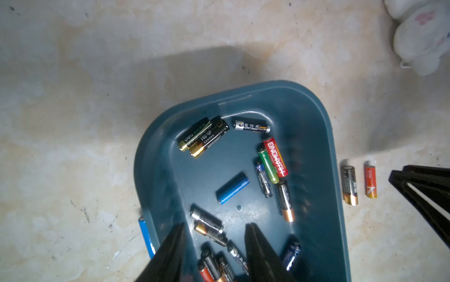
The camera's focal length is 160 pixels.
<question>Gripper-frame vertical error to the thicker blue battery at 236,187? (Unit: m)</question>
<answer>0.041 meters down</answer>
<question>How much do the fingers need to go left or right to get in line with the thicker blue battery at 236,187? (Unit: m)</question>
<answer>0.019 meters right</answer>
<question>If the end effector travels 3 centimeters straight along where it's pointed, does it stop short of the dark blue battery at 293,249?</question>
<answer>yes</answer>
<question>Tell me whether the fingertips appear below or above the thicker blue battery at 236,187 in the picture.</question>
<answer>below</answer>
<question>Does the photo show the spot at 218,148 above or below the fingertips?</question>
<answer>above</answer>
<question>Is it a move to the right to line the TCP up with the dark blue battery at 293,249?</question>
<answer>yes</answer>
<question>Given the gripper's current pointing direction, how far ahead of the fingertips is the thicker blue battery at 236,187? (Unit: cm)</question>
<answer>8.0 centimeters</answer>
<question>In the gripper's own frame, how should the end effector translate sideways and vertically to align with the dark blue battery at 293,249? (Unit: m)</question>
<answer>0.093 meters right; 0.119 meters down</answer>
